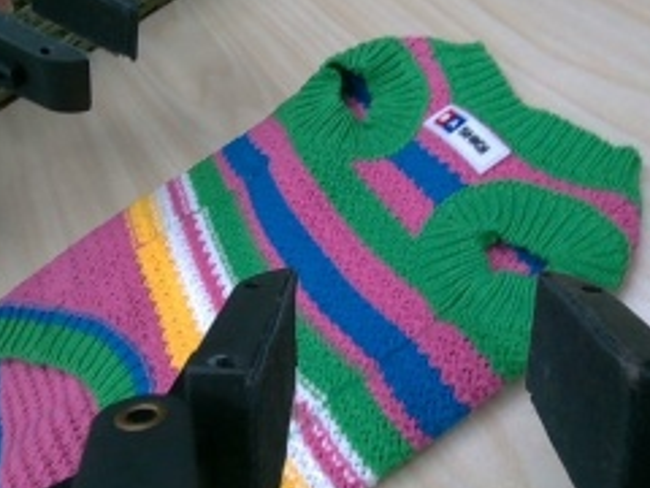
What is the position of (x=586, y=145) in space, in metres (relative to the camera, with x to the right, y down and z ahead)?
(0.091, -0.034, 0.201)

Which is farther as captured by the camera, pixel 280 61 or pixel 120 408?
pixel 280 61

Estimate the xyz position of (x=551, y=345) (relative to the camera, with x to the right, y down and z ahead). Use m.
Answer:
(0.037, 0.017, 0.093)

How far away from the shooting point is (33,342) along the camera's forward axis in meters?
0.238

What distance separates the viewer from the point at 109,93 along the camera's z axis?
1.105 ft

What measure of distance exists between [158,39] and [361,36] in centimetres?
13.0

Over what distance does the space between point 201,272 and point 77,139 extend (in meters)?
0.140

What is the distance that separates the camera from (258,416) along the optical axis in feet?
0.239

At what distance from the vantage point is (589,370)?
7.9 centimetres

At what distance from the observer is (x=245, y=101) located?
11.52 inches

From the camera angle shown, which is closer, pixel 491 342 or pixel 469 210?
pixel 491 342

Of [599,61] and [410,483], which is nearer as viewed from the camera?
[410,483]

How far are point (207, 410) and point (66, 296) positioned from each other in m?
0.196

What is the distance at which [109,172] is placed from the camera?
0.297 m

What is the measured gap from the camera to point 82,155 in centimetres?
31.2

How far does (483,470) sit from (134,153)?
0.736 feet

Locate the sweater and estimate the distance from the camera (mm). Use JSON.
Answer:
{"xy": [326, 272], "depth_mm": 207}

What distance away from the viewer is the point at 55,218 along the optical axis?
0.291m
